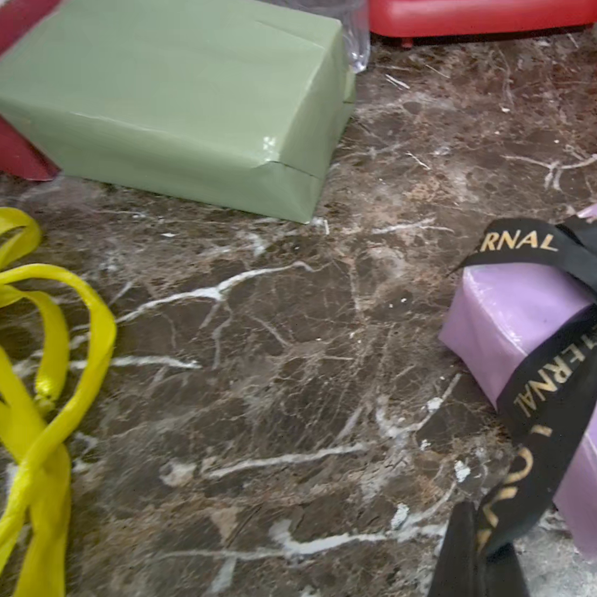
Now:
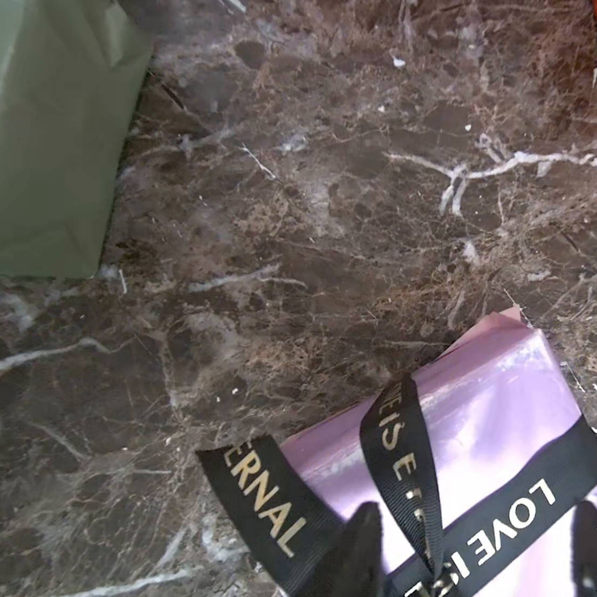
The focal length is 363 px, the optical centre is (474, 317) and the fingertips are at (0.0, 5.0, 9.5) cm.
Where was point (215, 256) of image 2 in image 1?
[390, 212]
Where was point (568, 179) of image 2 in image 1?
out of view
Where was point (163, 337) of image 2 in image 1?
[351, 262]
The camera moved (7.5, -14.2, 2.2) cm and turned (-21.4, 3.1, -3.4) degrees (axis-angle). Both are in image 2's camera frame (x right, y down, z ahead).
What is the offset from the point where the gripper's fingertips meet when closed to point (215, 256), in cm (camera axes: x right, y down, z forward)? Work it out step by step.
In image 1: (390, 212)
Lens distortion: small
Corrected for the turn = (390, 212) rotated by (21.4, -3.1, 3.4) degrees = (361, 27)
Parallax in y = 27 − 256 = -229 px
Pixels from centre = 27 − 317 = -290 px
Depth = (focal length × move down − pixels from centre × move ahead) / parallax = (363 × (-14.2) − (-290) × 2.2) / (-229) = (-5154.6 − (-638)) / (-229) = -4516.6 / (-229) = 19.7 cm
Right of the camera ≈ -14.0 cm
Down from the camera ≈ -3.1 cm
Offset = (right, down, depth) − fingertips = (-14.0, -3.1, 19.7) − (0.0, 5.0, 9.5) = (-14.0, -8.1, 10.2) cm
Between the fingers? no
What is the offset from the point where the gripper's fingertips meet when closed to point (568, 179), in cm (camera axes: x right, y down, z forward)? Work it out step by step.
In image 1: out of view, so can't triangulate
Estimated depth ≈ 24.5 cm
Right of the camera ≈ 6.4 cm
Down from the camera ≈ -8.7 cm
Offset = (right, down, depth) − fingertips = (6.4, -8.7, 24.5) − (0.0, 5.0, 9.5) = (6.4, -13.7, 15.0) cm
Between the fingers? no
